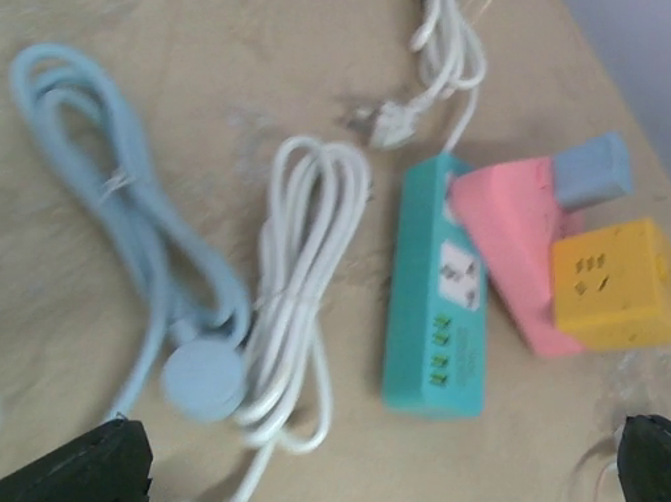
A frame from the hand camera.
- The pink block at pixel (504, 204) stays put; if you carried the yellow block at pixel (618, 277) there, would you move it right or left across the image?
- left
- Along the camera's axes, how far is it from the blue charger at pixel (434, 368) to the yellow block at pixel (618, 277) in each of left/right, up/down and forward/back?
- right: 10.5 cm; up: 4.7 cm; forward: 1.9 cm
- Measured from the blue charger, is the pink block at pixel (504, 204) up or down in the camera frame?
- up
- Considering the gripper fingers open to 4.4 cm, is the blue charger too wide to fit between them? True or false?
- true
